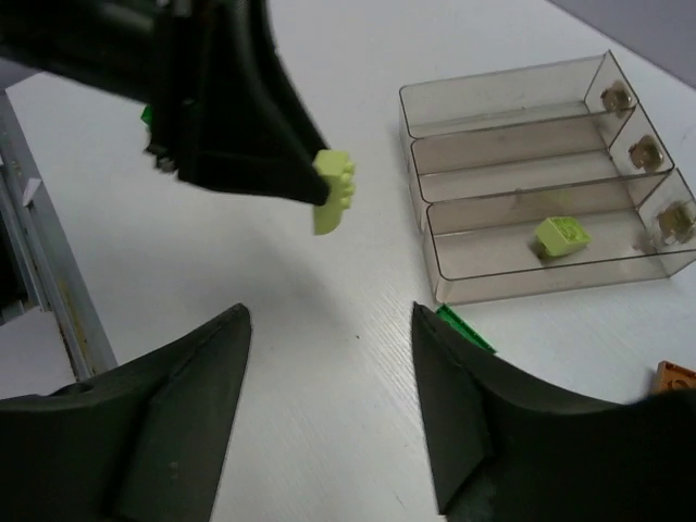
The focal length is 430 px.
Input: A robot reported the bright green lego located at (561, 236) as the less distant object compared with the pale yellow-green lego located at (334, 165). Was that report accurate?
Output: no
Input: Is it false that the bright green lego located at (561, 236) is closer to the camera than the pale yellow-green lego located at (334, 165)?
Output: yes
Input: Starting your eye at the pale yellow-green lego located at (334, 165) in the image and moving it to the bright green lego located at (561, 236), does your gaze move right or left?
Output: right
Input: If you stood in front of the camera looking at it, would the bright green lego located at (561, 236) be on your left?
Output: yes
